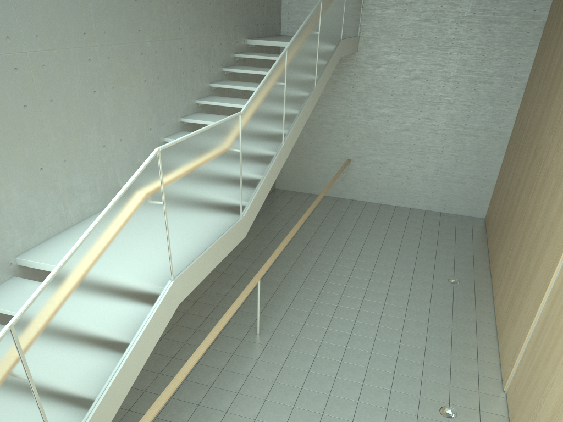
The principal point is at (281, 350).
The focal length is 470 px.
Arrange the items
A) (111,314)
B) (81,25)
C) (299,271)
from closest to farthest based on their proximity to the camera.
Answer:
1. (111,314)
2. (81,25)
3. (299,271)

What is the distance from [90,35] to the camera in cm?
445

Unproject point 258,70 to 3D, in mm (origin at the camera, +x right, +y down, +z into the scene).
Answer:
(-354, -4249, 7081)

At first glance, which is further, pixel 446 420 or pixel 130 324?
pixel 446 420

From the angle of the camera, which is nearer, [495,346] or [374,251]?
[495,346]

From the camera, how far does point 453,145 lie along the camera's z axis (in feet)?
30.7

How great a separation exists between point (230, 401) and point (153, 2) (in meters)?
4.55

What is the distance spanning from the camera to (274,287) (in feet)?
23.5

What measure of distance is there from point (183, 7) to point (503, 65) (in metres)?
5.87

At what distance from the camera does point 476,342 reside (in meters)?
6.19

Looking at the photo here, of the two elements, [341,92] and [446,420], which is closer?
[446,420]

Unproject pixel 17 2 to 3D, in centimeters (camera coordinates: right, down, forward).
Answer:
(-206, -272, 365)

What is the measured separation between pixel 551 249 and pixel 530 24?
227 inches

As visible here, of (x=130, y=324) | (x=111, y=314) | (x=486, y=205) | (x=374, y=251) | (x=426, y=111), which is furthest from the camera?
(x=486, y=205)

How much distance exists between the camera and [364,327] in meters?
6.35

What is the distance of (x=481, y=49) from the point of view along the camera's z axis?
837 centimetres

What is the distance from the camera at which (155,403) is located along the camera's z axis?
3.77 m

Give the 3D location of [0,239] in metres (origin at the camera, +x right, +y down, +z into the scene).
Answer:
(-2.39, -0.94, 3.97)

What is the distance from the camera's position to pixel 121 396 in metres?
3.39

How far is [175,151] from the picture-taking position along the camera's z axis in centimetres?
342

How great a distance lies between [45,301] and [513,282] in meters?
5.60

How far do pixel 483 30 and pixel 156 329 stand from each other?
8427 mm

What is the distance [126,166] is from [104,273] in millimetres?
3052
